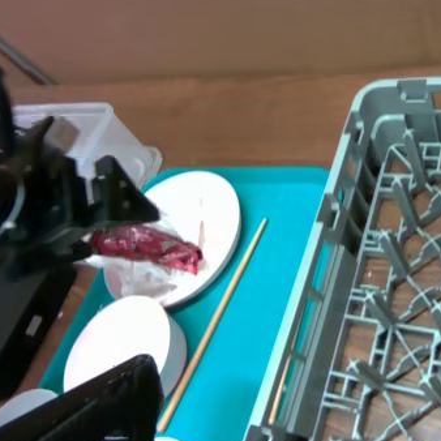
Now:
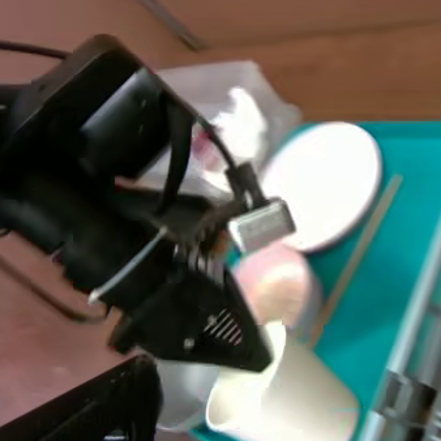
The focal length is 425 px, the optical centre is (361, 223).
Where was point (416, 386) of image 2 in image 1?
[284, 436]
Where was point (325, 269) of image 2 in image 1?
[189, 323]
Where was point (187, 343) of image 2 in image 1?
hidden
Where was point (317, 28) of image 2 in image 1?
[179, 70]
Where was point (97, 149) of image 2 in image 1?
moved
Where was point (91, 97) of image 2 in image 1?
moved
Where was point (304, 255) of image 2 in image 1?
[166, 309]
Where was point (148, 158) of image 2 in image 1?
moved
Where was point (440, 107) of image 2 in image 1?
[303, 154]
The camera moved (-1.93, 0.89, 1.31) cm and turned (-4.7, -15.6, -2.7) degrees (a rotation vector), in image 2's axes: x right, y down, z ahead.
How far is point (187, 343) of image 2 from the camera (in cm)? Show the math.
Same point in image 1: hidden, so can't triangulate
Depth ≈ 26.4 cm
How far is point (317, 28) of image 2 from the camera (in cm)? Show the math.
Same point in image 1: (179, 70)
Lens distortion: small
Without the rotation = (179, 70) rotated by (4.7, 15.6, 2.7) degrees = (308, 36)
Disparity in x = 308 − 317 = -9 px, too small to triangulate
Depth ≈ 72.7 cm
